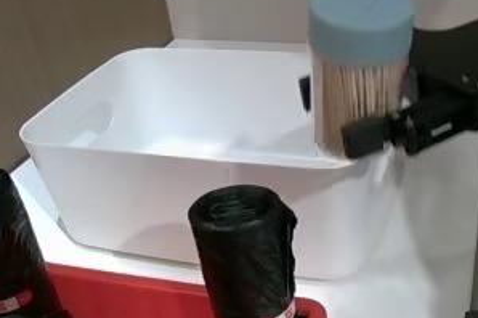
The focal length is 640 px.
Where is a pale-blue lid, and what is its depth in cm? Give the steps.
Pixel: (361, 15)
Endpoints: (310, 20), (413, 20)
Apparent span = 413 − 310 = 103 px
Actual span ≈ 4.8 cm
Distance = focal length × actual span / apparent span = 640 × 4.8 / 103 = 29.8 cm
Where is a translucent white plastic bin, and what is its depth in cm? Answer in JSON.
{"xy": [162, 127], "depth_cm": 69.8}
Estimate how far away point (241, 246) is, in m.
0.315
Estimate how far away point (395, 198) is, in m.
0.610
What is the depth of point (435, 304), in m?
0.485
